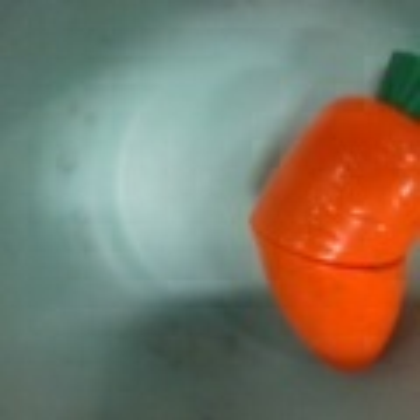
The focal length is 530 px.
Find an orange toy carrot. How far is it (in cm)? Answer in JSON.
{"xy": [337, 222], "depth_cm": 10.8}
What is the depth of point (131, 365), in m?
0.13
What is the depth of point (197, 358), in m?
0.14
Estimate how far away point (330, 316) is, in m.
0.12
